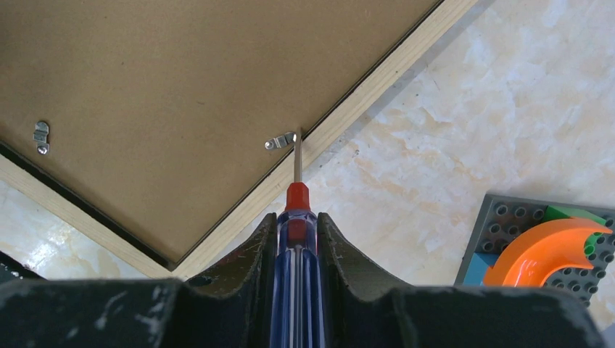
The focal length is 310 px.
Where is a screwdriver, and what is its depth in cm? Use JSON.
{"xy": [304, 293], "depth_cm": 10.9}
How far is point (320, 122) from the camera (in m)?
0.212
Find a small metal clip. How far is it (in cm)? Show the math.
Pixel: (41, 127)
Opposite edges: (41, 121), (41, 154)
Apparent span = 154 - 121 = 33 px
True span ≈ 2.2 cm
Depth = focal length · true span / apparent span = 310 · 2.2 / 33 = 20.7 cm
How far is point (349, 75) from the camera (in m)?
0.205
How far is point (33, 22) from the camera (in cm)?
18.3
